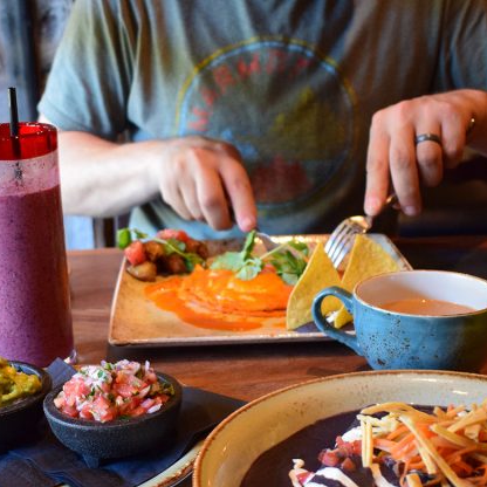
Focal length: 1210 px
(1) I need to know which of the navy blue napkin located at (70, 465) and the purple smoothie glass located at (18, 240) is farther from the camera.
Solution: purple smoothie glass
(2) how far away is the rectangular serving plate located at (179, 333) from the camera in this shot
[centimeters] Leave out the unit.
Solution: 87.2
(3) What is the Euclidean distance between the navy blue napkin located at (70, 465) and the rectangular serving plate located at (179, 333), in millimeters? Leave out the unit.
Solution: 226
